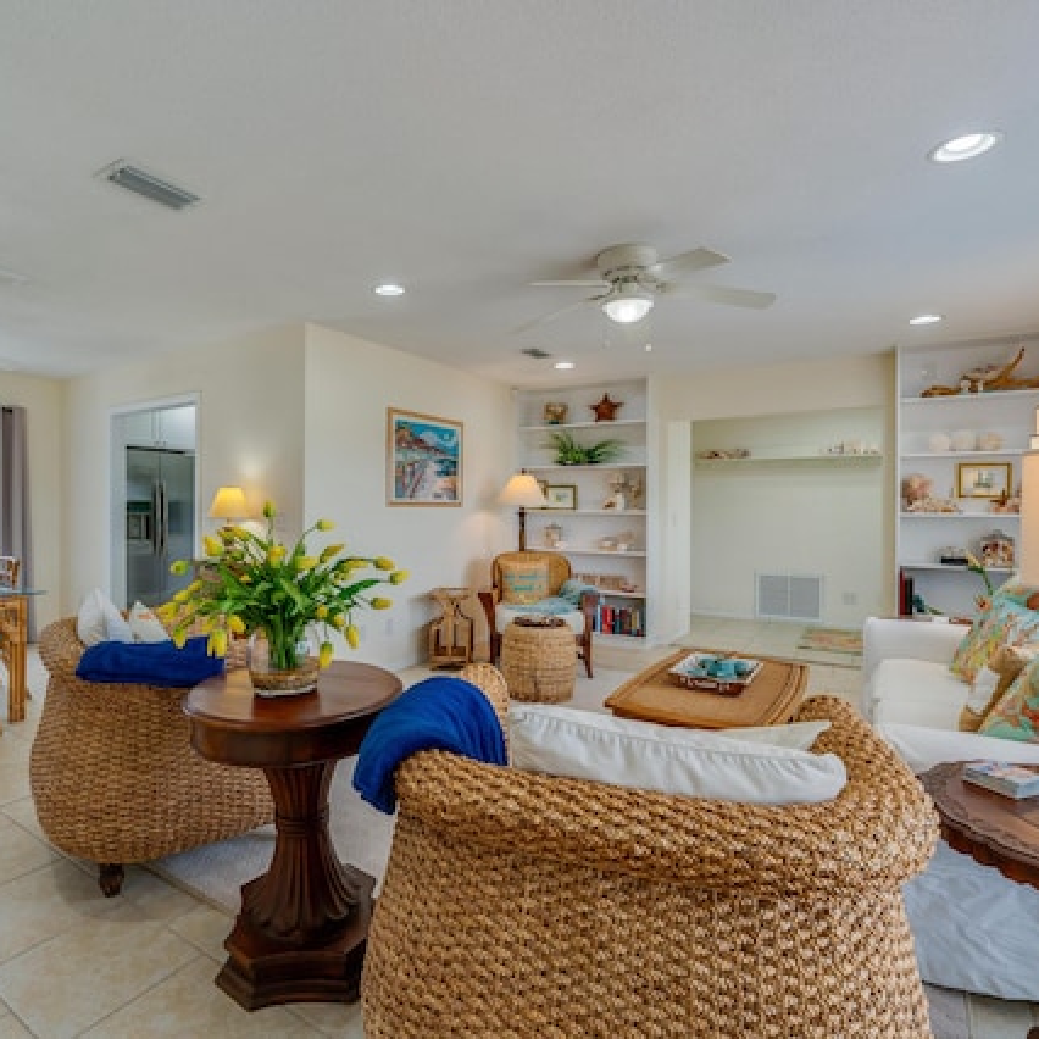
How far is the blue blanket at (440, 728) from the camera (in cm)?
121.3
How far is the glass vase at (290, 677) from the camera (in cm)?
178.0
